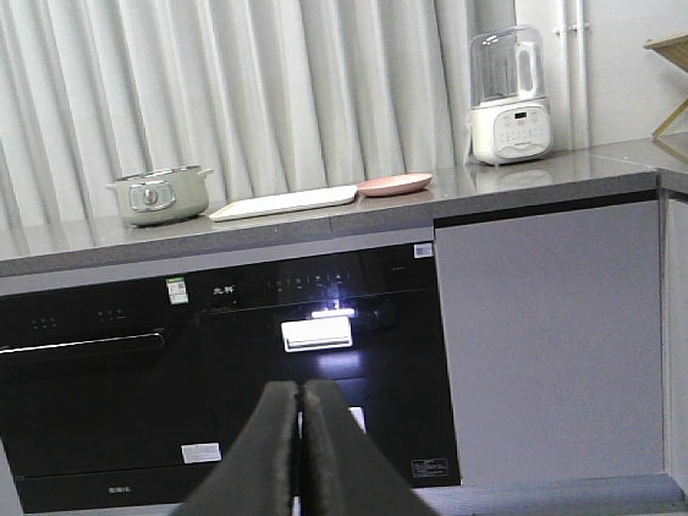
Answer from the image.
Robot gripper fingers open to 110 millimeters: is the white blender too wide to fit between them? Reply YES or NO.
YES.
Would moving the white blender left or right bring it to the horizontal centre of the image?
left
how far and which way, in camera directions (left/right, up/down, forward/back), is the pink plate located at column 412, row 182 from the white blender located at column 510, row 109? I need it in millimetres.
293 left; 222 down; 175 back
